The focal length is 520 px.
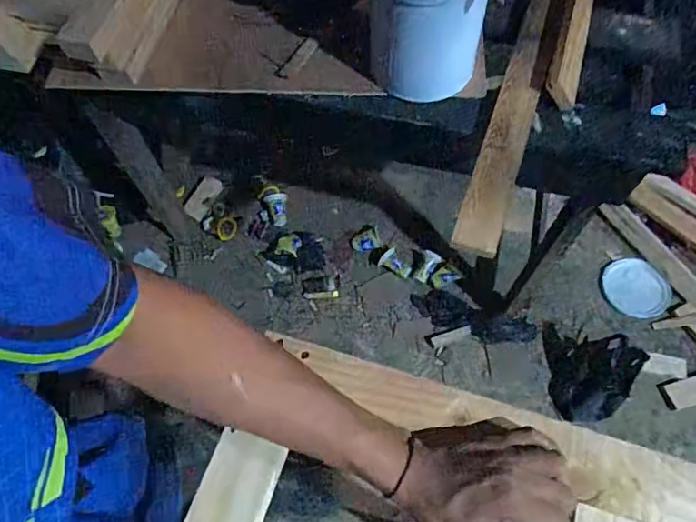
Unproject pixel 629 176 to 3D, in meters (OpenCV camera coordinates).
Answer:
(0.850, -0.254, 1.563)

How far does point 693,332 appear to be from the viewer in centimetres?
142.2

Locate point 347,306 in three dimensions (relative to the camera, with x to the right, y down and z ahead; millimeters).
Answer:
(-1, 139, 1564)

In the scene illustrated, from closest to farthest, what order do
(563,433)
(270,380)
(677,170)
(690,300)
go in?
(270,380), (563,433), (690,300), (677,170)

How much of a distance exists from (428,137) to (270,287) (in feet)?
2.19

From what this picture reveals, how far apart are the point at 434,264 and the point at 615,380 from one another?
565 mm

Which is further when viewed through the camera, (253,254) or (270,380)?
(253,254)

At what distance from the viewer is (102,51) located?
0.87 metres

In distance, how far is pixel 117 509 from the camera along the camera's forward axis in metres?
0.46

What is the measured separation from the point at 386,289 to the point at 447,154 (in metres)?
0.45

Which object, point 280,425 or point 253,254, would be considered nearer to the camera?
point 280,425

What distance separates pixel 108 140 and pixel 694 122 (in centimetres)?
165.5

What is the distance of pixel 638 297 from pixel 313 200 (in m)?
1.03

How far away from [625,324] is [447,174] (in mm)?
677

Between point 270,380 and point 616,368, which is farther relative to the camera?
point 616,368

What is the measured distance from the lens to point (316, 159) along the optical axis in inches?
68.25

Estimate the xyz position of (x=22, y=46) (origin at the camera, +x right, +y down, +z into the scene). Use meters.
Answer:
(-0.583, -0.383, 0.926)

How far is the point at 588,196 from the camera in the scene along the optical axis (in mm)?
1600

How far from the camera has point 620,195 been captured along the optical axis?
1.56 metres

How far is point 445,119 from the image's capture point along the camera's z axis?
1503 mm

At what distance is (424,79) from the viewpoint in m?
0.85

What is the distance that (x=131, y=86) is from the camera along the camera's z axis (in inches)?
36.54

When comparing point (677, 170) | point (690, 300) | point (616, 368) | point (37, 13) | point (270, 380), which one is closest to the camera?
point (270, 380)
